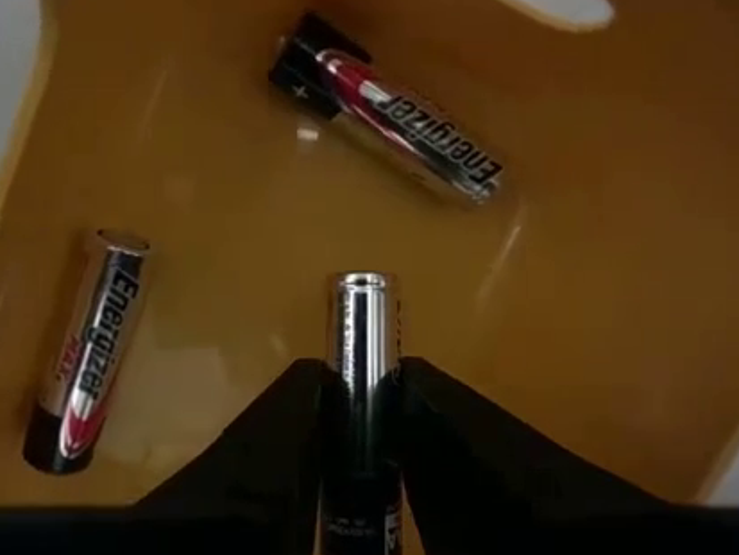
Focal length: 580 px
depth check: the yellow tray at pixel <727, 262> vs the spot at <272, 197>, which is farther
the spot at <272, 197>

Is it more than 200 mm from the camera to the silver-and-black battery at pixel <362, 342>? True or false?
false

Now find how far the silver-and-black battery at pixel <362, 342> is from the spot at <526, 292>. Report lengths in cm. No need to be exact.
5 cm

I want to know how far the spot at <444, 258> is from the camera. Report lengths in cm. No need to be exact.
14 cm

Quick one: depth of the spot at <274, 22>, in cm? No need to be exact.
11 cm

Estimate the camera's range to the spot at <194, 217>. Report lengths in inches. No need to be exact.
5 in

